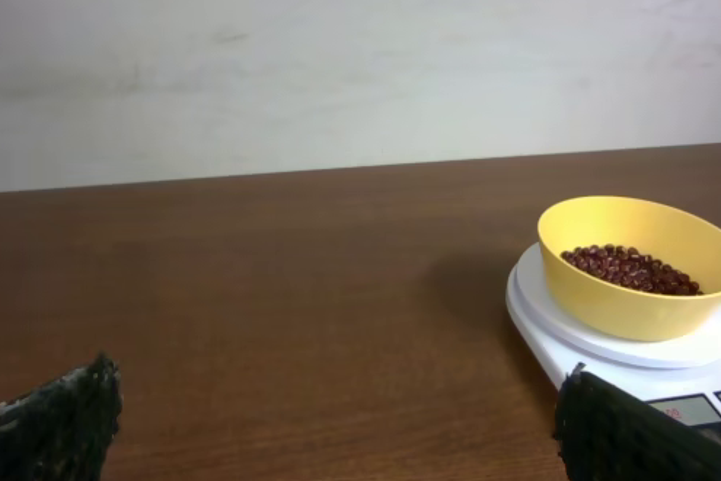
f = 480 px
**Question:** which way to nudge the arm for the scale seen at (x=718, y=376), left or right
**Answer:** right

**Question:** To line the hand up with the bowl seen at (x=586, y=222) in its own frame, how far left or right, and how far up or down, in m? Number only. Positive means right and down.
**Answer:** 0.183, 0.083

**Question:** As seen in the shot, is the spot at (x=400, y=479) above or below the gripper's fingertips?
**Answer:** below

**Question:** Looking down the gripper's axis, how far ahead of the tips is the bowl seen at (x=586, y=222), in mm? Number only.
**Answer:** 253

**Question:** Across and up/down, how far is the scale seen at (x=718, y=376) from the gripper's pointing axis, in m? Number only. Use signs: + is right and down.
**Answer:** 0.225, 0.133

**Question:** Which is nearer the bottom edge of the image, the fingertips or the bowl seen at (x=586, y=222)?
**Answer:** the fingertips

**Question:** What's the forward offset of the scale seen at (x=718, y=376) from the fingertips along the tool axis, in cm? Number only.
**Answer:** 14.3

